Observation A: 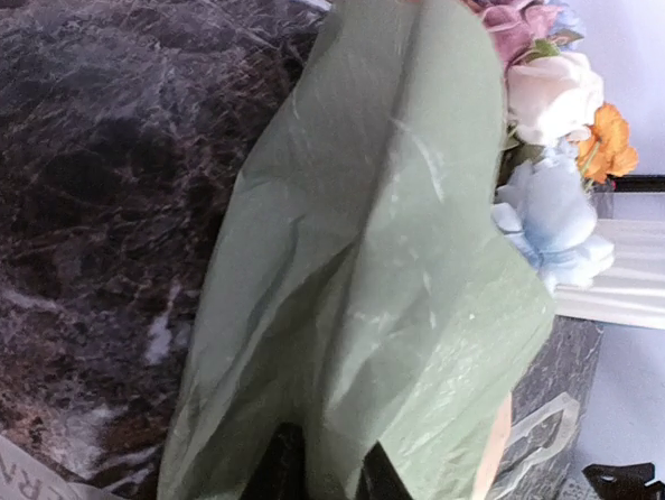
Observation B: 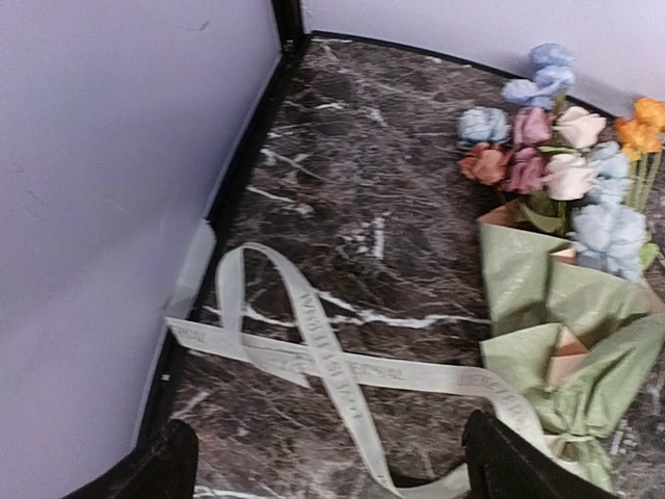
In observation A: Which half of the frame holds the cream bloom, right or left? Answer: right
